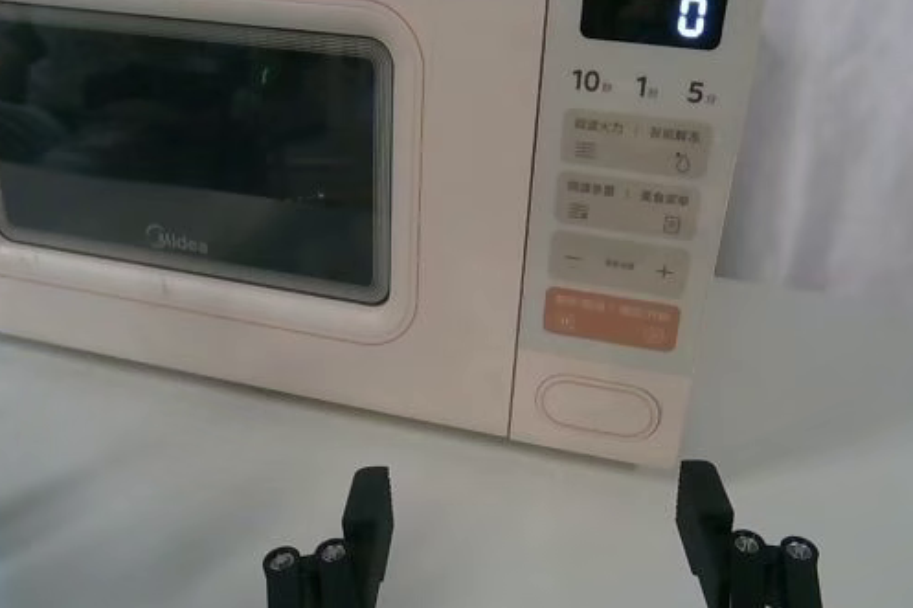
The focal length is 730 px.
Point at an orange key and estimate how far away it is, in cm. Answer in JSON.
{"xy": [610, 320], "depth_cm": 31.9}
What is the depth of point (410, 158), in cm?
31.5
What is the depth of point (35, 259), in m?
0.382
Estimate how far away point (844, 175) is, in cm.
61.4
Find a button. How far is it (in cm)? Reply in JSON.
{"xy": [597, 403], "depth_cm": 33.6}
